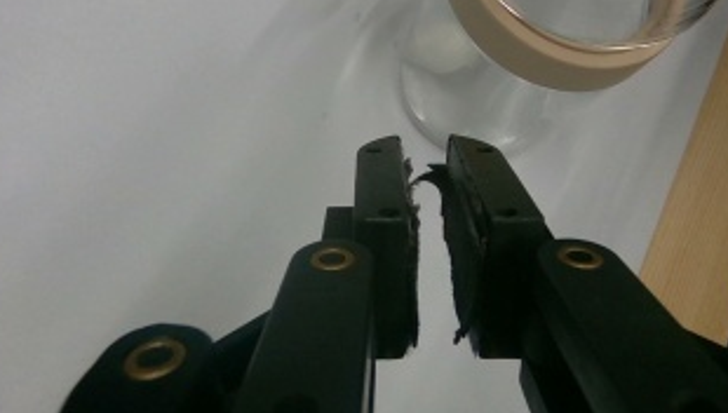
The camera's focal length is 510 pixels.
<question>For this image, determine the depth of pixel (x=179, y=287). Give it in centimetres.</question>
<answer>20.3</answer>
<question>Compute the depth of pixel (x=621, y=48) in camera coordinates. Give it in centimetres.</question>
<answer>15.1</answer>
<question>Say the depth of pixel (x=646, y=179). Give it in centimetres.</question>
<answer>24.8</answer>
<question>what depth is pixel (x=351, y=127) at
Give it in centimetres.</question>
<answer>23.0</answer>
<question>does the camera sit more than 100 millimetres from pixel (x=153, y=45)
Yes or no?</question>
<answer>Yes.</answer>
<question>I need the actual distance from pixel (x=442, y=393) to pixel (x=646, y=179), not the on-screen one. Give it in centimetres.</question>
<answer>14.7</answer>
